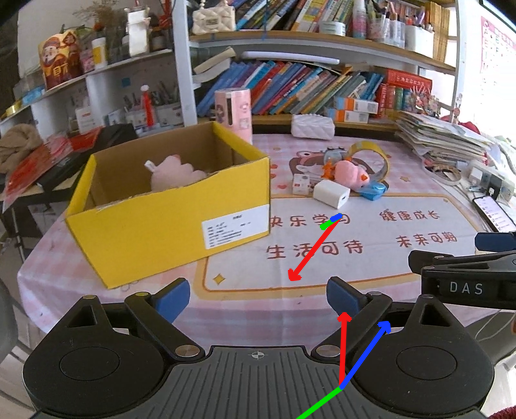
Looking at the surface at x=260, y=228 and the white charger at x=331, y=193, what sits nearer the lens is the surface at x=260, y=228.
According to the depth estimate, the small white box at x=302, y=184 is 0.421 m from the camera.
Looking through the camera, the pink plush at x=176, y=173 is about 0.363 m away.
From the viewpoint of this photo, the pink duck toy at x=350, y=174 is 0.397 m away.
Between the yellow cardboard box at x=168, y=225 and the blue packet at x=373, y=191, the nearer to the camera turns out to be the yellow cardboard box.
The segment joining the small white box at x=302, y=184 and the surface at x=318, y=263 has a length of 0.175 m.
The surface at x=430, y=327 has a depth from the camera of 0.060 m.
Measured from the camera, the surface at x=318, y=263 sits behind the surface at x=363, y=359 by 0.240 m.
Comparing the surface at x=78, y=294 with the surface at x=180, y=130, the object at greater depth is the surface at x=180, y=130.
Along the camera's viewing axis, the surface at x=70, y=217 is 0.188 m out.
